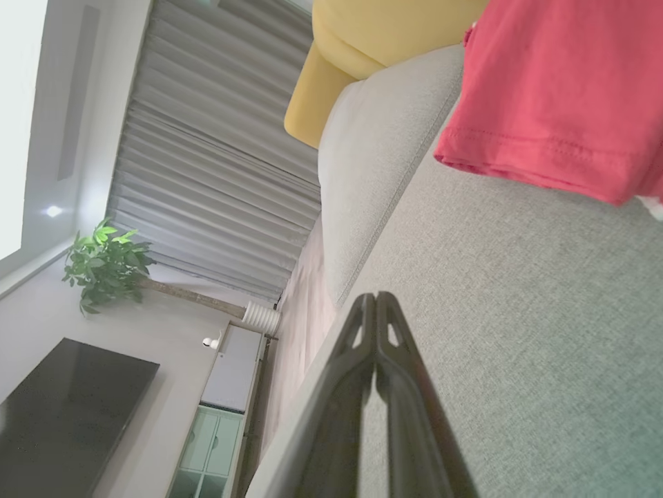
[request] What's farther from the viewpoint: the spot at pixel (x=160, y=307) or the spot at pixel (x=33, y=400)? Return JSON.
[reply] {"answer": "spot at pixel (x=160, y=307)"}
[request] If I'm looking through this camera, how far away is the spot at pixel (x=215, y=45)? Measure in metres. Return JSON.
[reply] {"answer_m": 3.36}
[request] Which has the larger depth value, the spot at pixel (x=427, y=279) or the spot at pixel (x=71, y=321)? Return JSON.
[reply] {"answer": "spot at pixel (x=71, y=321)"}
